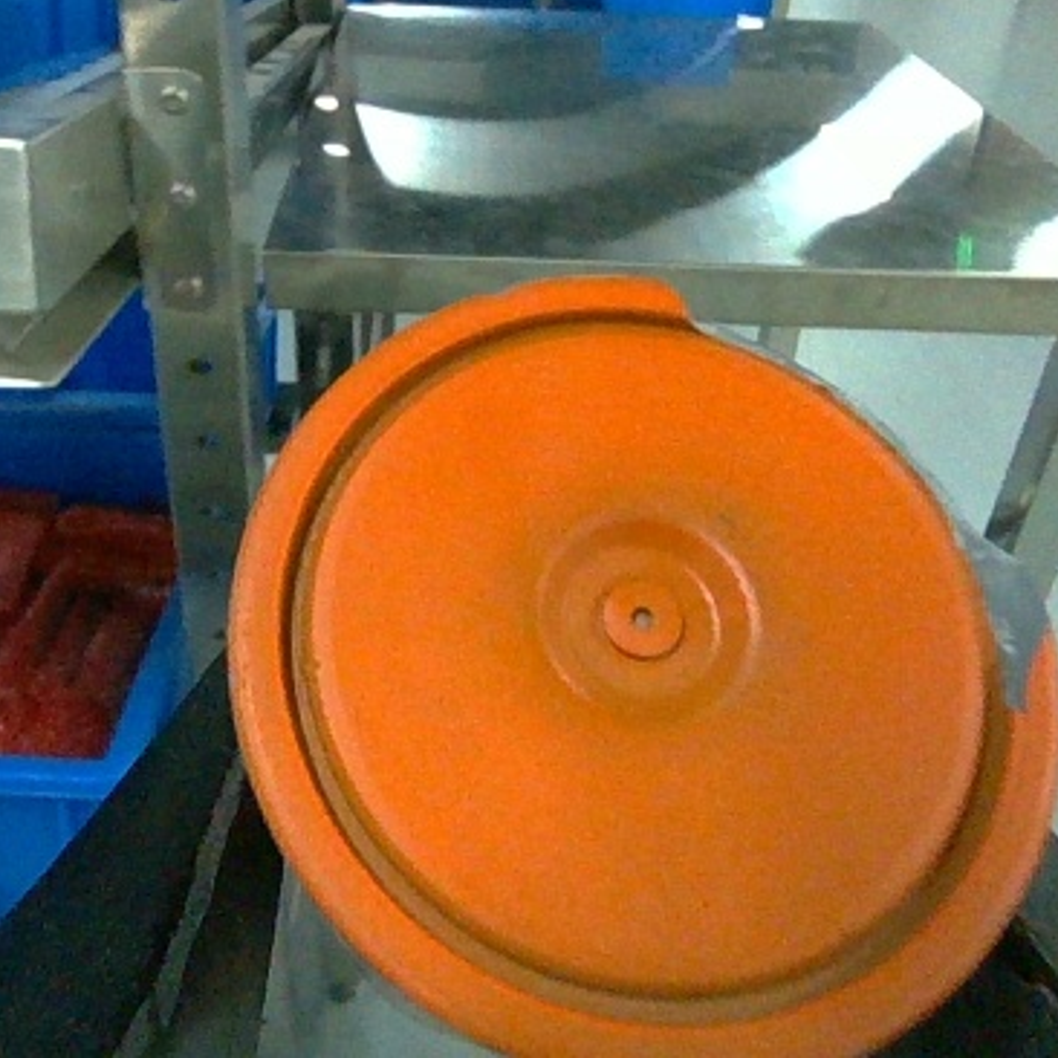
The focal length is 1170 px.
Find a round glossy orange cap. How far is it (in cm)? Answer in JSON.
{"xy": [634, 741], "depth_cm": 6.5}
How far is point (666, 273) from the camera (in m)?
0.67
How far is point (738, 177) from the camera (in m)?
0.80
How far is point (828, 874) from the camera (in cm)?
6.3
